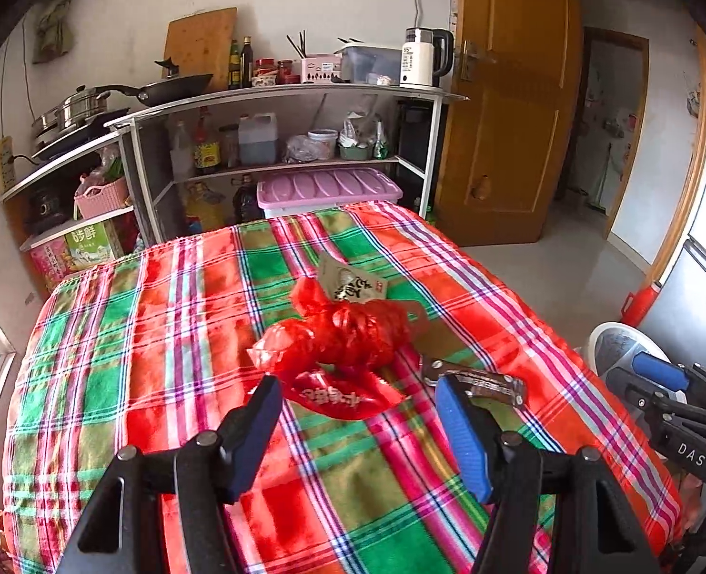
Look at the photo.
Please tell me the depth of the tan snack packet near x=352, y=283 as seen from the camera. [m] 0.268 m
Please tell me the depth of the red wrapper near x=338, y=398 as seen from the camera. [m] 0.173 m
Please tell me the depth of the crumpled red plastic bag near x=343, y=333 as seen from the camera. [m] 0.185 m
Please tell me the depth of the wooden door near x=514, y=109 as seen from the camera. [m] 0.967 m
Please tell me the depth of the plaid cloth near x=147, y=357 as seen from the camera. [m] 0.201 m
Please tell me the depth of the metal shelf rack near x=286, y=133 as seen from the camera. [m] 1.139 m
